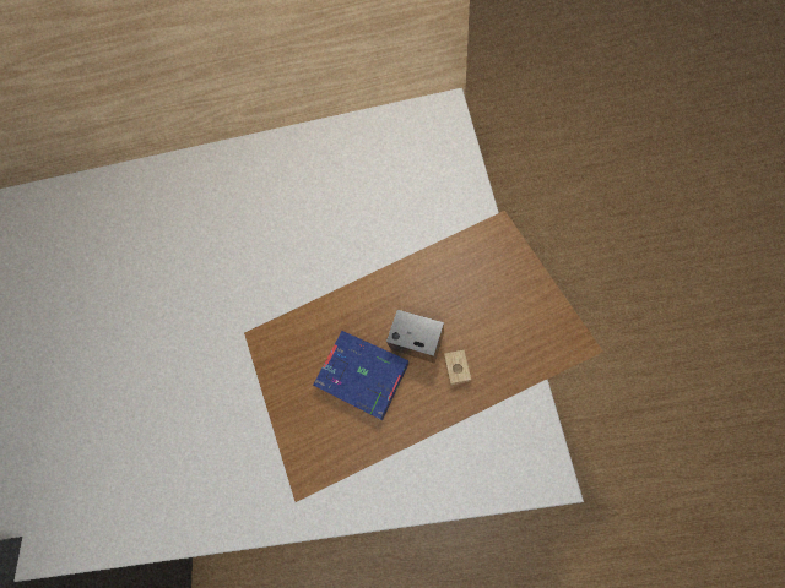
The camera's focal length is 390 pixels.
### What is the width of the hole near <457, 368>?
2.1 cm

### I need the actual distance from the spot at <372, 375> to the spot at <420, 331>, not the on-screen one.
13.9 cm

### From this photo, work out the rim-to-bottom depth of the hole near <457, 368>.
2.0 cm

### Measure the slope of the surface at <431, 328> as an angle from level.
0°

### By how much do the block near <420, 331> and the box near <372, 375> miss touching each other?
1.0 cm

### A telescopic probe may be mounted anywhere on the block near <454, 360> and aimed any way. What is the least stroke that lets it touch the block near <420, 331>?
1.5 cm

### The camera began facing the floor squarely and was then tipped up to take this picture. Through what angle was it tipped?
23°

